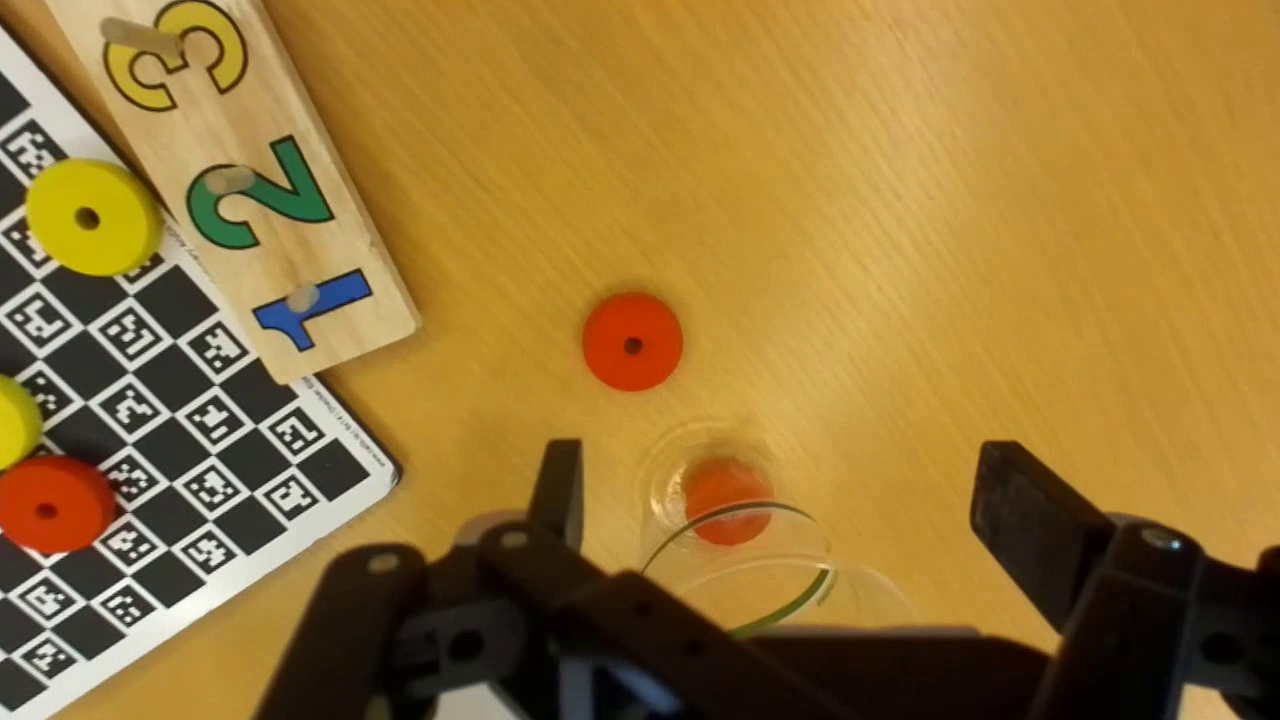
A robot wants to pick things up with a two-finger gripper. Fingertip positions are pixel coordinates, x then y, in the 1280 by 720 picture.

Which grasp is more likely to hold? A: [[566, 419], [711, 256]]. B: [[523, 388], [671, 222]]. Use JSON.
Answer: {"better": "A", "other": "slips"}

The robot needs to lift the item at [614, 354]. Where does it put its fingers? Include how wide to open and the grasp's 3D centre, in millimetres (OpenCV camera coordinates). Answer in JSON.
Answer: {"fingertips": [[554, 348], [709, 327]], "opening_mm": 58, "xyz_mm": [-4, -10, 274]}

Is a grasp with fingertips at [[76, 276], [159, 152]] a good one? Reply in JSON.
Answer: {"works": false, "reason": "blocked"}

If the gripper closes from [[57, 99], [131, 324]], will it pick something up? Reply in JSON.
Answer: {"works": true}

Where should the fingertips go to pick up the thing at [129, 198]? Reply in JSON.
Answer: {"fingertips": [[58, 122], [143, 303]]}

